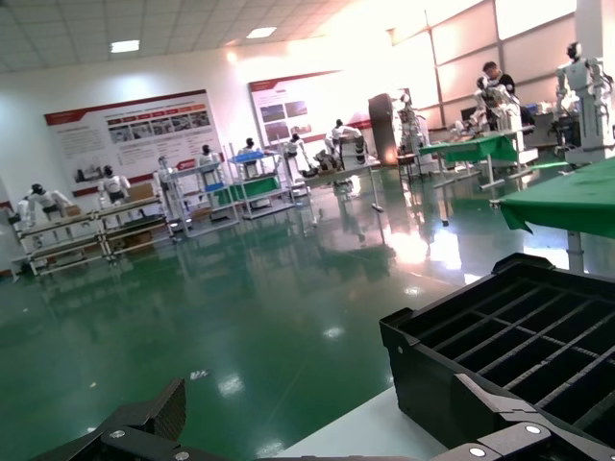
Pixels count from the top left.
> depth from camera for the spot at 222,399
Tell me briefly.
It's about 2.18 m away.
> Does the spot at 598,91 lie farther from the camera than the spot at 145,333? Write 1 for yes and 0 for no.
1
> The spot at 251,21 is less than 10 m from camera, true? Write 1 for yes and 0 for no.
1
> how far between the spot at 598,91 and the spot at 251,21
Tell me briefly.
The distance is about 5.30 m.
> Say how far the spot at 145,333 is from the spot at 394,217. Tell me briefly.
Around 3.28 m.
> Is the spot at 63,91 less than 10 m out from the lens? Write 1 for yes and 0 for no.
1
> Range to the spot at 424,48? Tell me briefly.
About 7.37 m.
